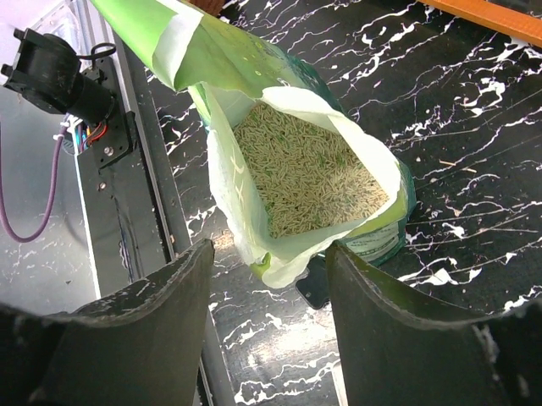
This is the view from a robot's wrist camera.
Operator: Along the viewing direction, how far away is the spot at (400, 57) (mm)? A rough figure will do.
Robot: 376 mm
Operator: How much farther away does the spot at (80, 172) sit than the spot at (491, 154) (mm)? A rough figure will do.
Robot: 214 mm
Operator: Find the distance between the spot at (108, 37) and the camera. Give it in mm. A rough figure will do.
Robot: 581 mm
Operator: What's the distance to the spot at (101, 259) from the camera position (mm)? A rough figure will do.
Robot: 482 mm
Operator: The spot at (258, 288) is how far from the camera (mm)? A rough figure will do.
Robot: 387 mm
Operator: What distance separates the spot at (133, 27) from the camera (mm)? A rough figure will do.
Robot: 105 mm
